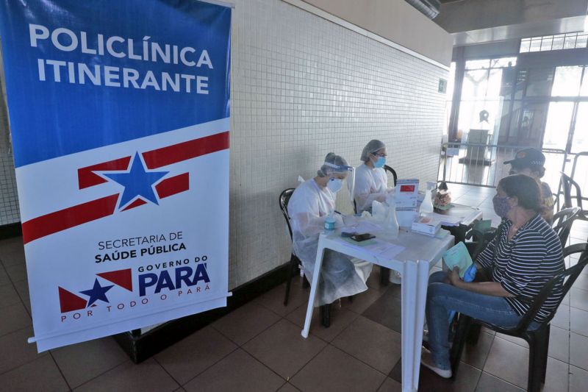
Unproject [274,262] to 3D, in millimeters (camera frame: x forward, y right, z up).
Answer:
(2871, -170, -577)

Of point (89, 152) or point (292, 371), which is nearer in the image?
point (89, 152)

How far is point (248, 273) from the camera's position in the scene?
2.65 metres

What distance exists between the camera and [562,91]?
35.0ft

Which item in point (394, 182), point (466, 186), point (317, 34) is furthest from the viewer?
point (466, 186)

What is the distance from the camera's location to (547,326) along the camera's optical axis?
1.66 m

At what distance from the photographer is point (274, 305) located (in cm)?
262

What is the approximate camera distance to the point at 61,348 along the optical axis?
2.10 metres

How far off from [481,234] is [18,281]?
383cm

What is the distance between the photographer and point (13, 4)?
4.13 feet

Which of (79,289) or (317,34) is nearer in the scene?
(79,289)

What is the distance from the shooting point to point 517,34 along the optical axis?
5.62 m

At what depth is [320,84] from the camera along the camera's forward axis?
2969 millimetres

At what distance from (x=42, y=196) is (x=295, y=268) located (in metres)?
2.03

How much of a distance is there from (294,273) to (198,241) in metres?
1.36

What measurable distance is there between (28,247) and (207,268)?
0.86 metres

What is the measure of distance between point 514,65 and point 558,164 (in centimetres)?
407

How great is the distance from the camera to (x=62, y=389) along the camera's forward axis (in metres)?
1.78

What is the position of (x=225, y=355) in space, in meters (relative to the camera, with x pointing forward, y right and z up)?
(2.06, -0.43, -1.00)

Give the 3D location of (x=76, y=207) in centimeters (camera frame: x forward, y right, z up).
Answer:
(150, -99, -5)

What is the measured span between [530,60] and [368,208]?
11.9m

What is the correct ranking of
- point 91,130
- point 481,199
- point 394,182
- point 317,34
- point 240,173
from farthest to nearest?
1. point 481,199
2. point 394,182
3. point 317,34
4. point 240,173
5. point 91,130

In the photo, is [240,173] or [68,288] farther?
[240,173]
